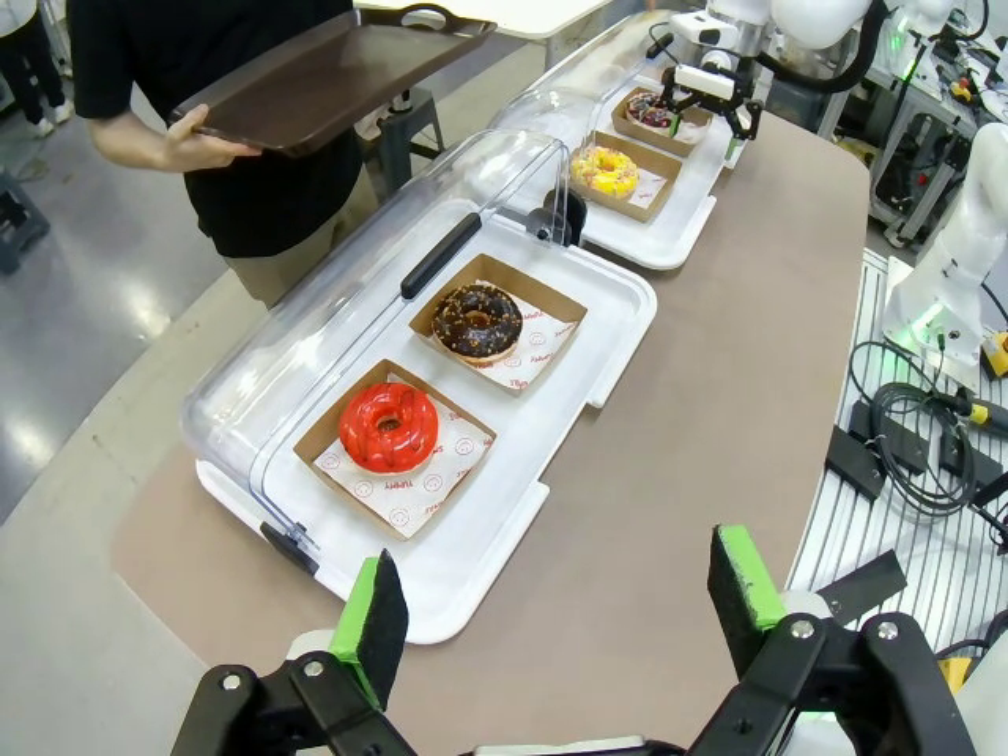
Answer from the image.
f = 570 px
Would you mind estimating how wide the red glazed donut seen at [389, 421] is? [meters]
0.090
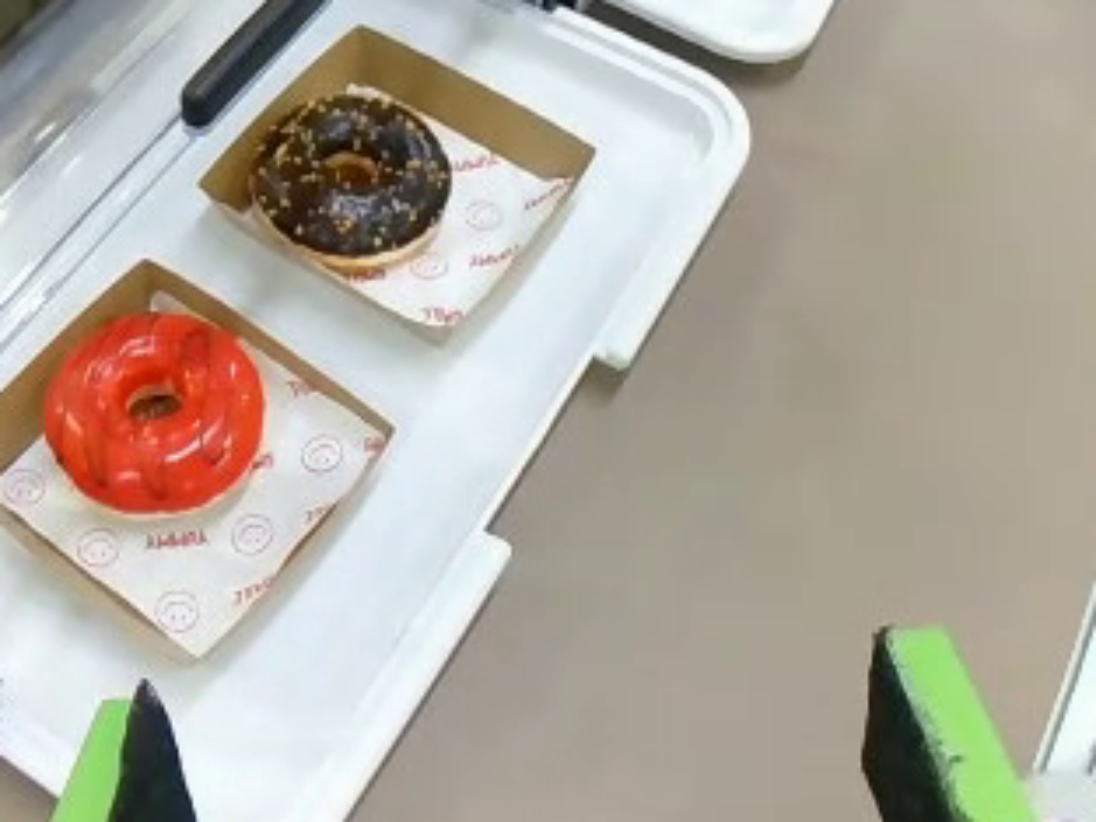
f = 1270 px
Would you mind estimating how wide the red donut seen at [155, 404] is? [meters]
0.088
